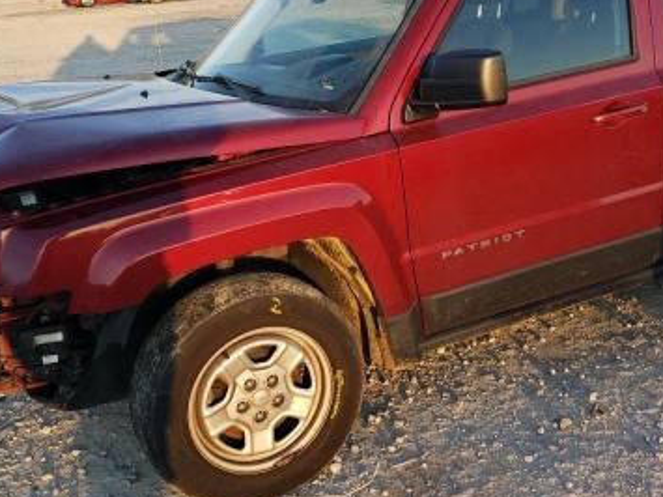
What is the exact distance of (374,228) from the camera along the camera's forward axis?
334 cm

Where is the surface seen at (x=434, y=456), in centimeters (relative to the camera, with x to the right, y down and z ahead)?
(40, 81, 355)

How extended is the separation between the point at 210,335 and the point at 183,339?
0.29ft

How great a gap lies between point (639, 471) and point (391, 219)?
1.31 metres

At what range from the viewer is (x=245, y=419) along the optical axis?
3.34 meters

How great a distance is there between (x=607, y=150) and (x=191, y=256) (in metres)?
1.79

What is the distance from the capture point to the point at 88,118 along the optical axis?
3.29 m

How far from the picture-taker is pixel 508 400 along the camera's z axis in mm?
3869

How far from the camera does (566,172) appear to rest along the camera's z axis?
3.65m

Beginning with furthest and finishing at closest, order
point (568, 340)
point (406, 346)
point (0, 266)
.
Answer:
1. point (568, 340)
2. point (406, 346)
3. point (0, 266)

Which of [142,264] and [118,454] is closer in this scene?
[142,264]

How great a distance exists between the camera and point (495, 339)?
4.42 meters

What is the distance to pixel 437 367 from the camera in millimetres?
4234

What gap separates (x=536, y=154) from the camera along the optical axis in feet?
11.7

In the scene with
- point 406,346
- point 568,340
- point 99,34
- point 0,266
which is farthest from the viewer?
point 99,34

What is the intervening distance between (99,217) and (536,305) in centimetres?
183

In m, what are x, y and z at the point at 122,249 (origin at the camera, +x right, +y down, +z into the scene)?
(-0.67, 0.00, 3.03)

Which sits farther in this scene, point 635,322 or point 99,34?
point 99,34

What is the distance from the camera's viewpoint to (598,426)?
11.8 feet

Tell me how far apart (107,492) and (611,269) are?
7.39 feet

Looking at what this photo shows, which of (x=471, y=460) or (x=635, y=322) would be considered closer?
(x=471, y=460)

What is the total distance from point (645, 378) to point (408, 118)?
162 cm

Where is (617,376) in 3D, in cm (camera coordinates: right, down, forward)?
(127, 57, 396)
